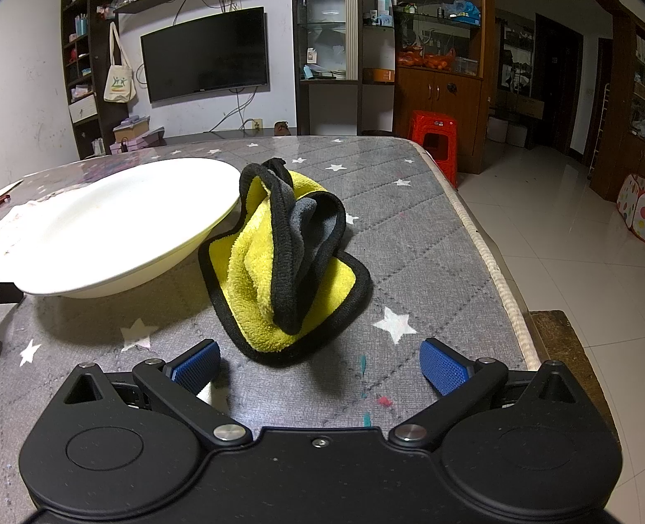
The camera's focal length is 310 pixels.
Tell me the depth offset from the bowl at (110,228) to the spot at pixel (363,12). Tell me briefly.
1171 mm farther.
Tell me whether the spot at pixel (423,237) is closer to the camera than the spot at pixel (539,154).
yes
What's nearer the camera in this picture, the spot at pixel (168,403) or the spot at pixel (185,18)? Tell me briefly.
It's the spot at pixel (168,403).
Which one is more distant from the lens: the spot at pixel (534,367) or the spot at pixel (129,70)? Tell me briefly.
Probably the spot at pixel (129,70).
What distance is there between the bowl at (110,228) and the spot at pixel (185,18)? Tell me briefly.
My estimate is 2485 mm.
